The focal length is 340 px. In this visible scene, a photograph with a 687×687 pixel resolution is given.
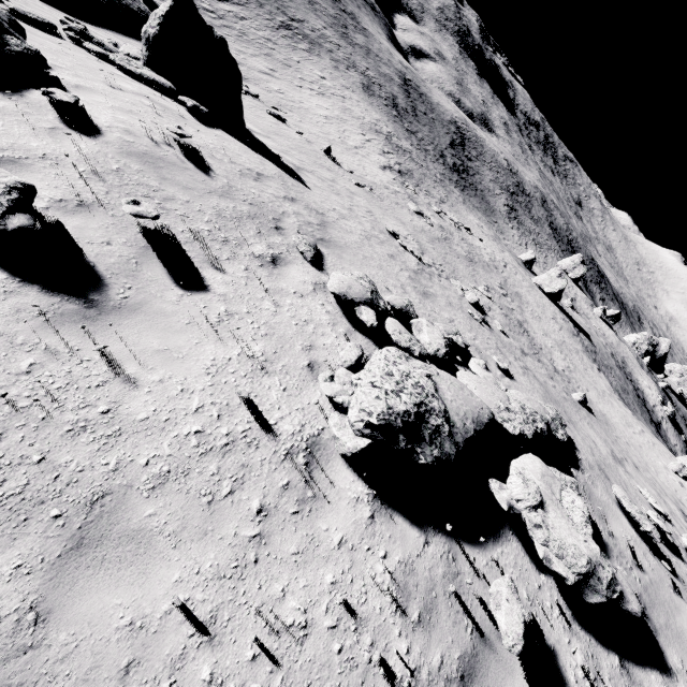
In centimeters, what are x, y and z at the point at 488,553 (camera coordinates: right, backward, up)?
(203, -479, -292)

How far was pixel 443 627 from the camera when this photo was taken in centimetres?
383

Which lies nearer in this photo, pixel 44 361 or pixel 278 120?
pixel 44 361

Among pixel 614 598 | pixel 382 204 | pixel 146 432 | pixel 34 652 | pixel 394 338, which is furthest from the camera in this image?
pixel 382 204

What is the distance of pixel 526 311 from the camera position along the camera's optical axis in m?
23.5

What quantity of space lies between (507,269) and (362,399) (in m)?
30.5

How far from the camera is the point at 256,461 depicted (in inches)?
154

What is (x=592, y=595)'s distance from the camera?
4504mm

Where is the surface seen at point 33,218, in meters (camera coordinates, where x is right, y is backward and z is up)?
(-3.70, -4.11, 1.50)

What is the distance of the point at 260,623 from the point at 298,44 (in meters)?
52.9

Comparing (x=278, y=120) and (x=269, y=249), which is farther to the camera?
(x=278, y=120)

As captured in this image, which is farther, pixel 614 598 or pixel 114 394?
pixel 614 598

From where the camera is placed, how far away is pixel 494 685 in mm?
3793

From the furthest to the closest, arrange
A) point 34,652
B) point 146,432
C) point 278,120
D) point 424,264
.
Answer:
point 278,120, point 424,264, point 146,432, point 34,652

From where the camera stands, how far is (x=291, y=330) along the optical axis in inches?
221

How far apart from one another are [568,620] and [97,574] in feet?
19.2

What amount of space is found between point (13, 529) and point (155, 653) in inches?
60.4

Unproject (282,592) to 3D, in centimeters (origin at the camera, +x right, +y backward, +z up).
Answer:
(-59, -336, -243)

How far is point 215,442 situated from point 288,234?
18.2 ft

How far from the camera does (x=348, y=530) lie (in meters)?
3.91

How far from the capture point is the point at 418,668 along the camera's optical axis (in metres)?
3.45

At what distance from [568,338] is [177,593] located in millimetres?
30570

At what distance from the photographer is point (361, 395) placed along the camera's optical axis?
14.4 feet
